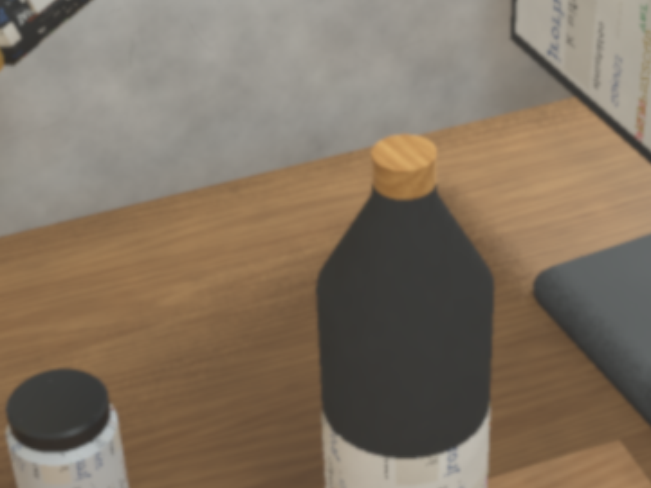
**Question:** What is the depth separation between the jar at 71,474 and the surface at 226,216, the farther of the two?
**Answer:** Approximately 13.7 in.

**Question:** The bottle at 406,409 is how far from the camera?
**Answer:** Approximately 31.0 in.

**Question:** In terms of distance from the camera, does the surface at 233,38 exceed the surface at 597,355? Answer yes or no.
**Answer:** Yes.

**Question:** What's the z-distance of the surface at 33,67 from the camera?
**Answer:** I'd say 48.0 in.

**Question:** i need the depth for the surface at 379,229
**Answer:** 29.7 in.

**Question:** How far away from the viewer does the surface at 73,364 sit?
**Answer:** Depth: 43.8 in.

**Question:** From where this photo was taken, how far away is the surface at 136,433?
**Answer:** I'd estimate 41.5 in.

